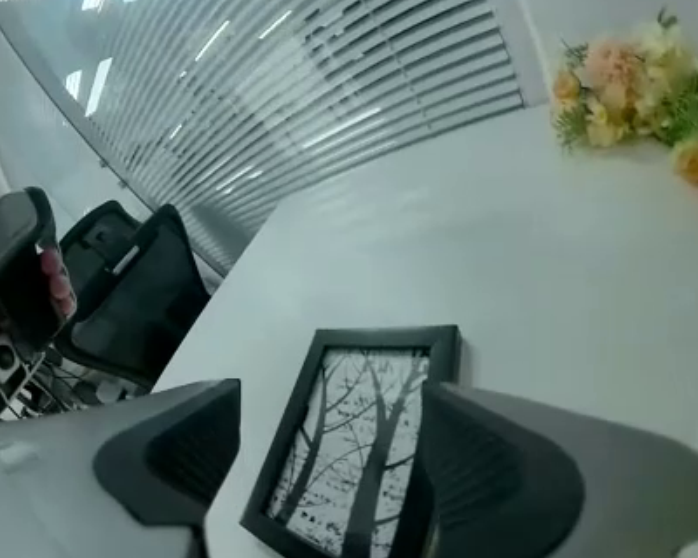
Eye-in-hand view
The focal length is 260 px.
Q: At what distance from the camera does pixel (121, 152) appear?
A: ~617 mm.
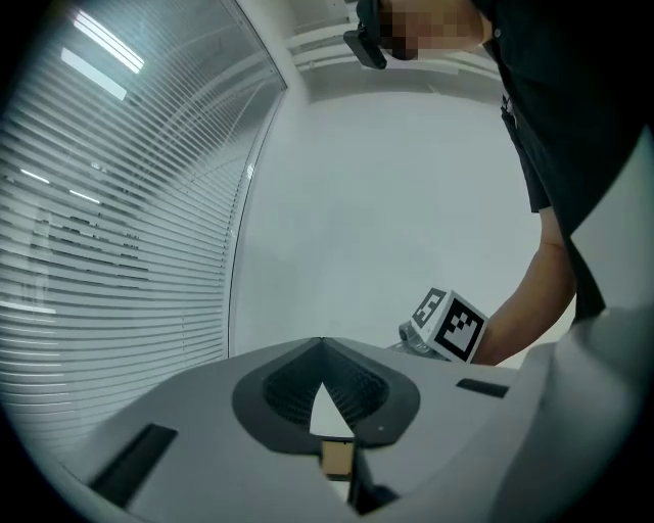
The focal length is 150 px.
Q: At what distance from the camera does pixel (291, 239) appear?
A: ~571 mm.
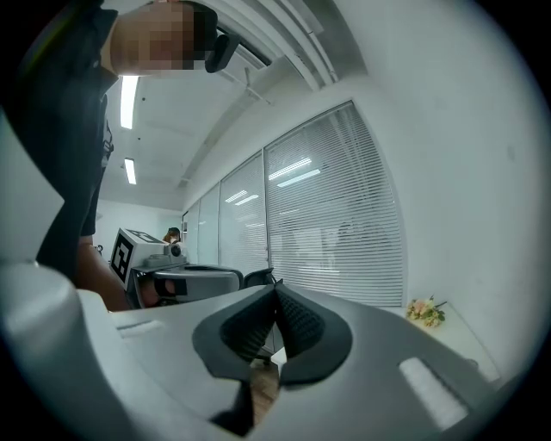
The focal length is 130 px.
Q: At what distance from the camera does pixel (191, 201) appear?
A: ~3423 mm.
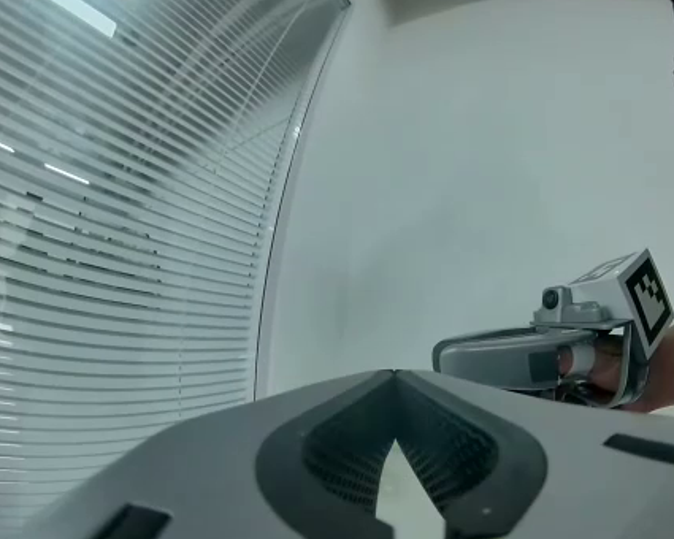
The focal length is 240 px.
Q: At what distance from the camera does pixel (330, 371) appear?
A: ~628 mm.
